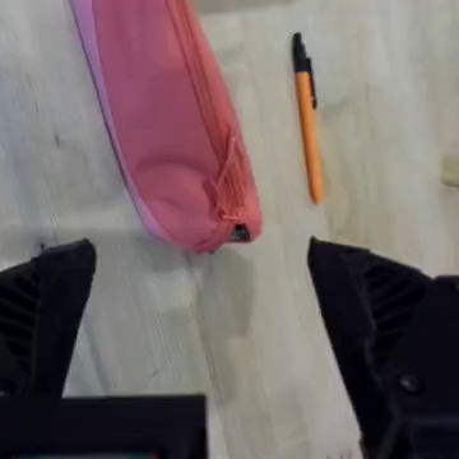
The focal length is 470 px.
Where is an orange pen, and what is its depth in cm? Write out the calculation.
Location: (305, 83)
Endpoints: (299, 33), (320, 201)
Apparent span = sqrt((320 - 299)^2 + (201 - 33)^2) = 169 px
True span ≈ 14.4 cm
Distance from the camera = focal length * true span / apparent span = 470 * 14.4 / 169 = 40.0 cm
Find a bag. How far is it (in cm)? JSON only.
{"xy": [172, 123], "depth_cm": 30.6}
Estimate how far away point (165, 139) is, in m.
0.313
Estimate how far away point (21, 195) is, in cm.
35.0
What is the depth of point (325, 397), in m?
0.431
